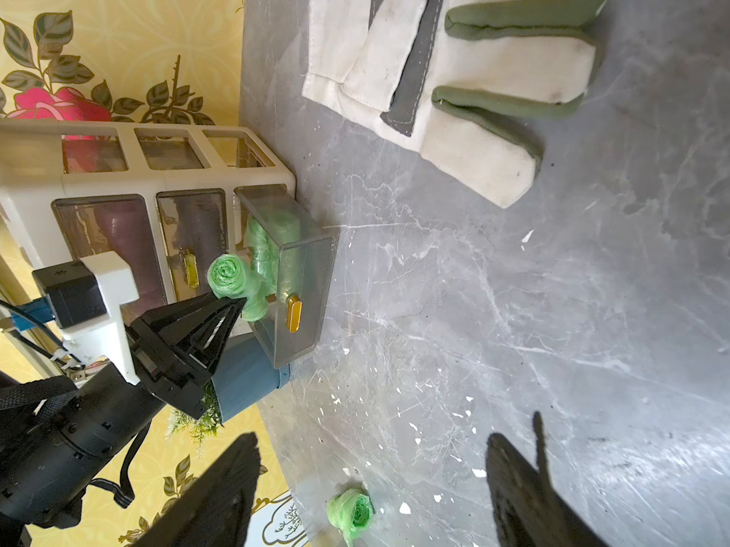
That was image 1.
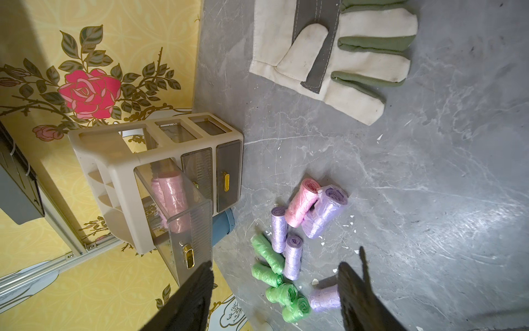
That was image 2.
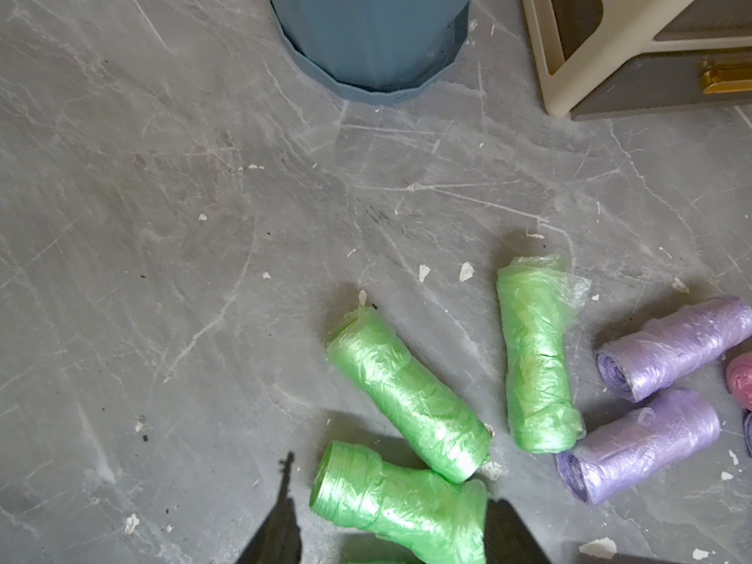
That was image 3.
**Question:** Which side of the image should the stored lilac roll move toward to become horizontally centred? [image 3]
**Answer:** left

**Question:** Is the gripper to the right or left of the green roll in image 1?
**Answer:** right

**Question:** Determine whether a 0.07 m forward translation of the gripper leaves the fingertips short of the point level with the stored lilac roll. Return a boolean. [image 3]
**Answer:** true

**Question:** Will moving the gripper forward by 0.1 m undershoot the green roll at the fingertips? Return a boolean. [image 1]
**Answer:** true

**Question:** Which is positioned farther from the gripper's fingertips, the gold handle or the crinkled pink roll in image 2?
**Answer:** the gold handle

